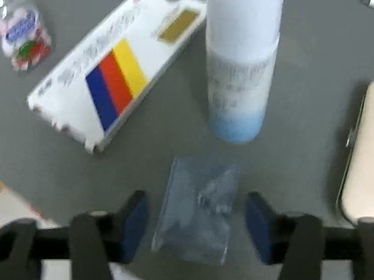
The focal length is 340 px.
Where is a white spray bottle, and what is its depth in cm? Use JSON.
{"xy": [243, 35], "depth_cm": 13.3}
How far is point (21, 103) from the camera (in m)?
0.236
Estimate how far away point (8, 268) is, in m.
0.059
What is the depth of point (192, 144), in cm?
21.0
